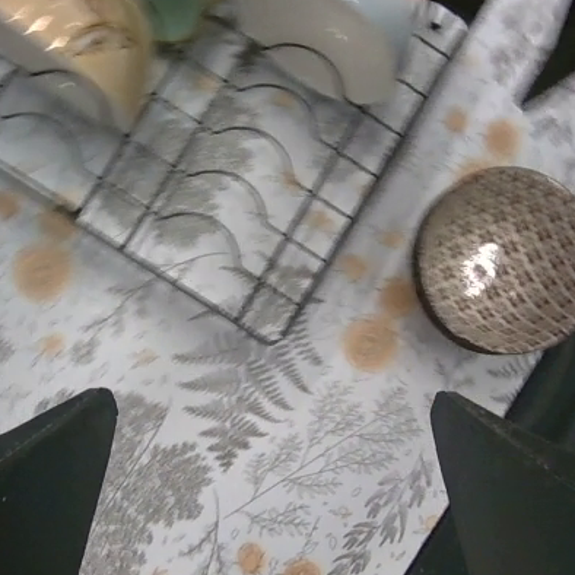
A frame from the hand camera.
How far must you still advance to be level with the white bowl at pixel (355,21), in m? 0.249
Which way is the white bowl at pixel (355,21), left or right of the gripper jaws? right
